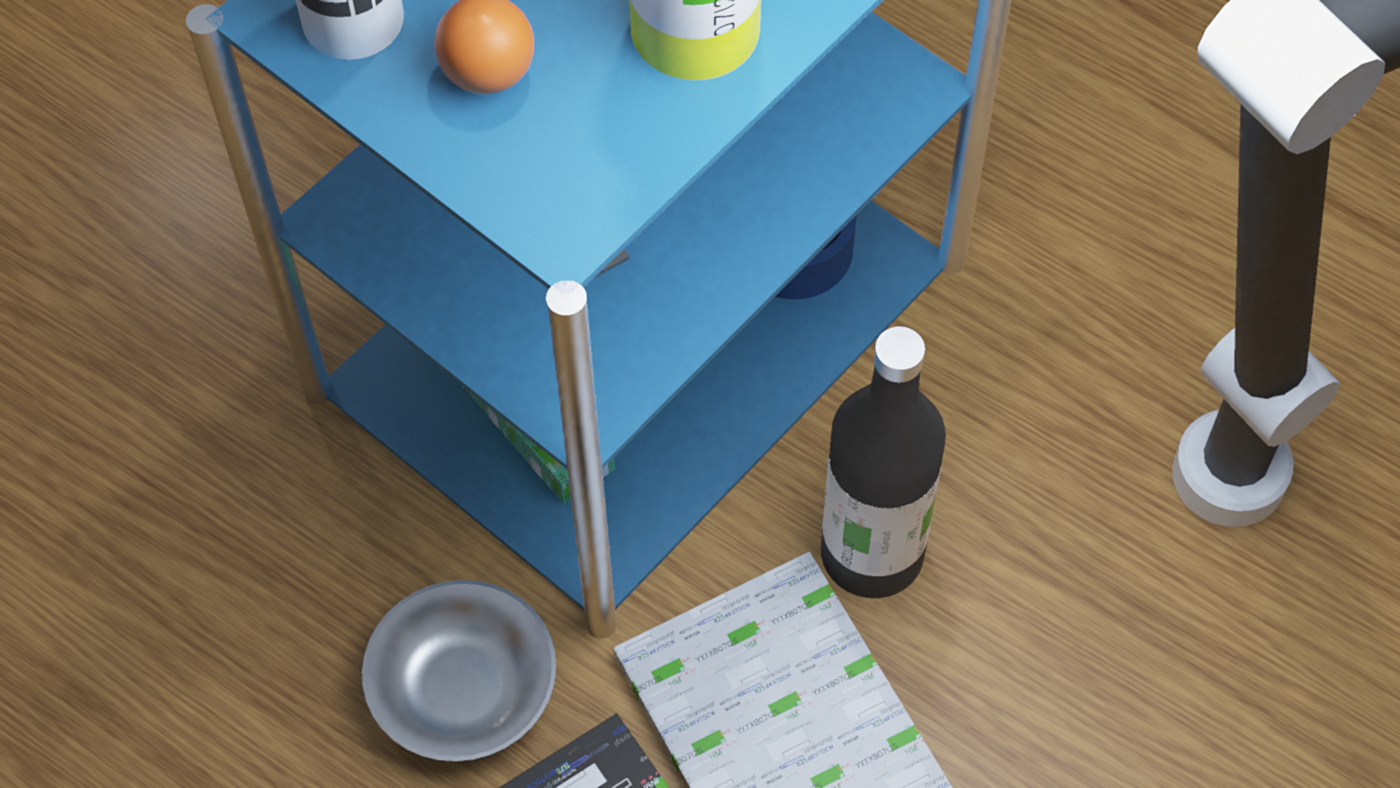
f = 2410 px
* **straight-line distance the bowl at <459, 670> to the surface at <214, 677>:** 0.6 feet
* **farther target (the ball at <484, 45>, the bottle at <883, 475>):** the bottle
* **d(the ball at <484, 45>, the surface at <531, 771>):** 1.7 feet
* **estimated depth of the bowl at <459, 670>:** 5.6 feet
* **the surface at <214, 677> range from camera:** 5.6 feet
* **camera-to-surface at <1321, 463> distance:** 5.9 feet
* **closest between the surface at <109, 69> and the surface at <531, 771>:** the surface at <531, 771>
